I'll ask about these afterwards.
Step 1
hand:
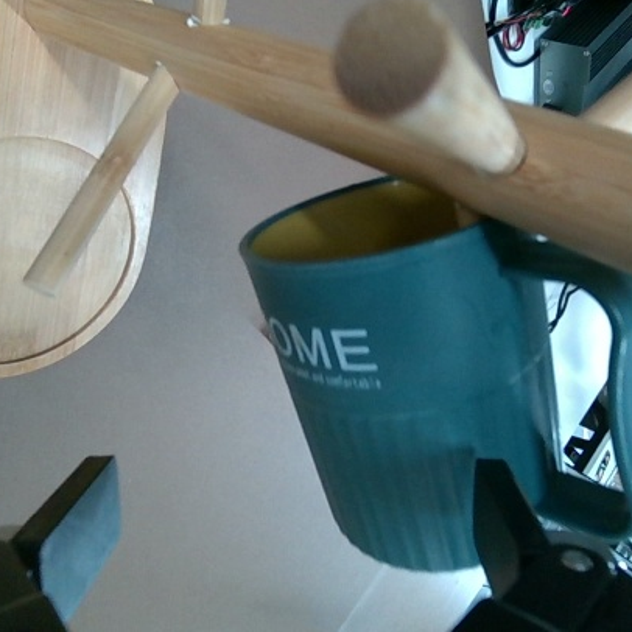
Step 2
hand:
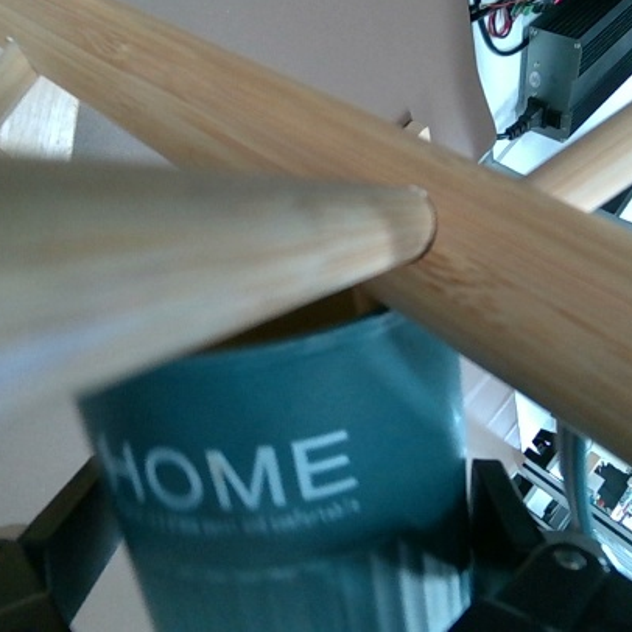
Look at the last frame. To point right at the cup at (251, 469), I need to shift 0.3 cm left and 3.6 cm up.
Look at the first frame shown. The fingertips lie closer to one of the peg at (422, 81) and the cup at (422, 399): the cup.
